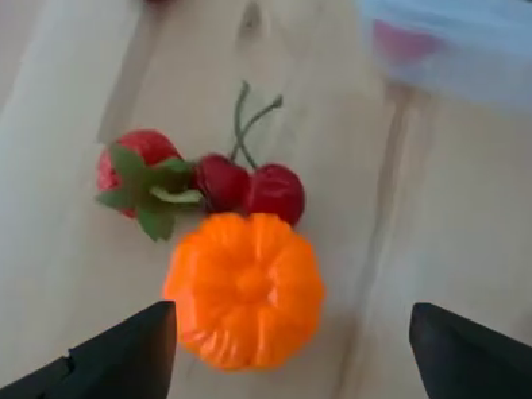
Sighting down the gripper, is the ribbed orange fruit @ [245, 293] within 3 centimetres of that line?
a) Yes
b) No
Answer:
a
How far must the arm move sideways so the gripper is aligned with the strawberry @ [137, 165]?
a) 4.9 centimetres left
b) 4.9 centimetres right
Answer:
a
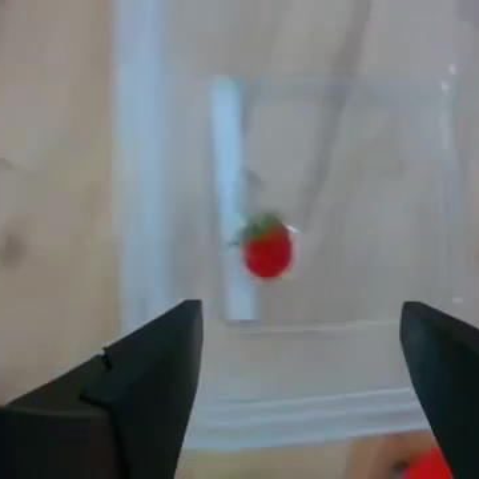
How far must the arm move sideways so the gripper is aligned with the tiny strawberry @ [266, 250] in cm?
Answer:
0.9 centimetres left
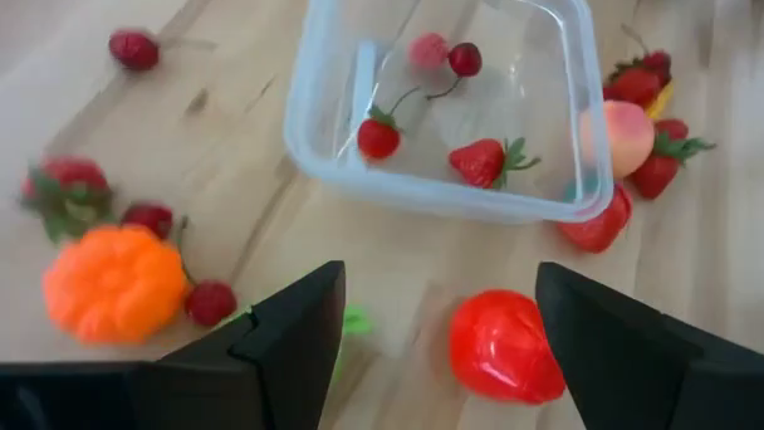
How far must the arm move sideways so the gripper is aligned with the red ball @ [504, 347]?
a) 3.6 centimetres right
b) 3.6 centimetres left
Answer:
a
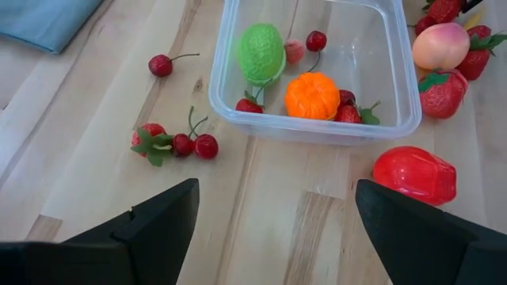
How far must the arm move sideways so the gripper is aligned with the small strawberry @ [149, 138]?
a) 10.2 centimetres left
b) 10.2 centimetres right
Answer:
a
